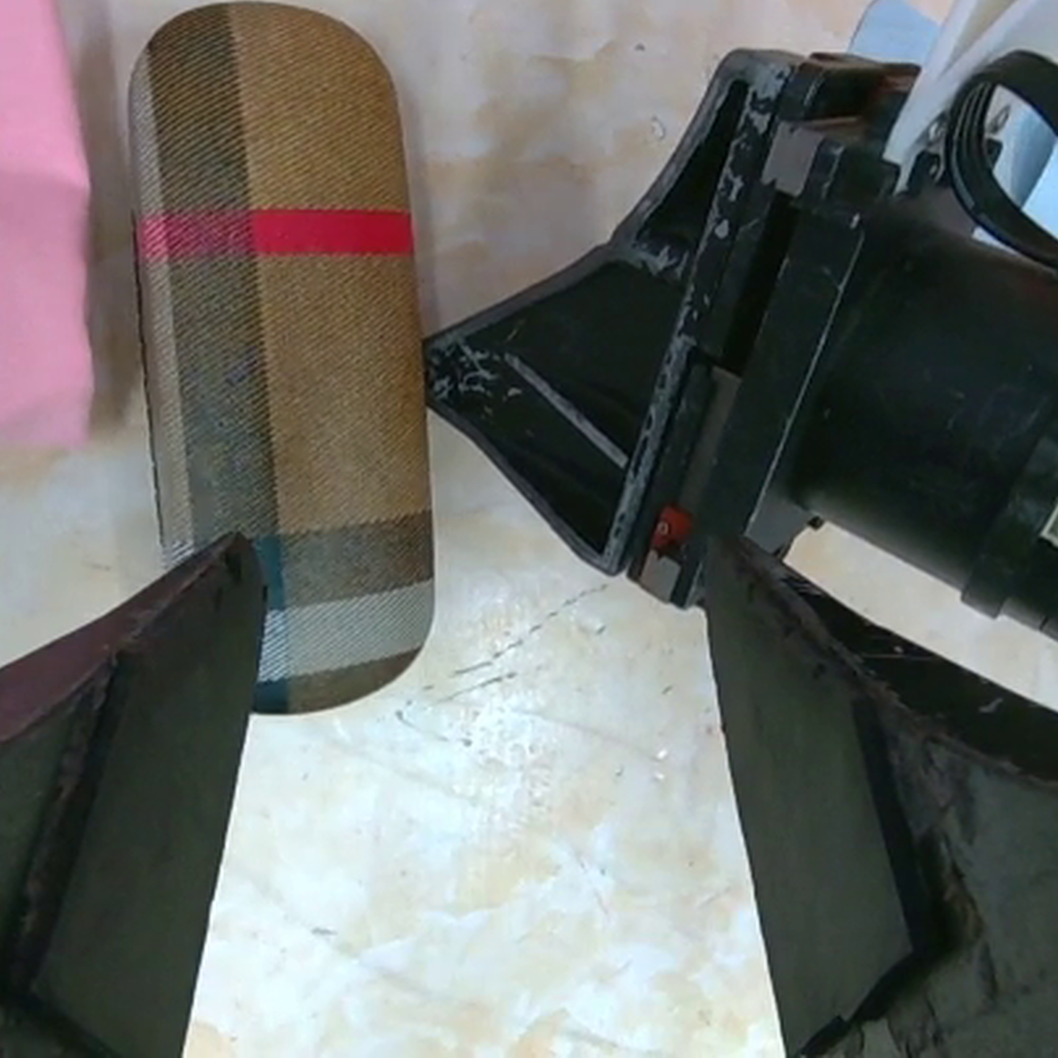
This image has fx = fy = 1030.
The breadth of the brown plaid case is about six centimetres.
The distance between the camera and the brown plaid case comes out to twenty-two centimetres.
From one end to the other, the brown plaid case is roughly sixteen centimetres.
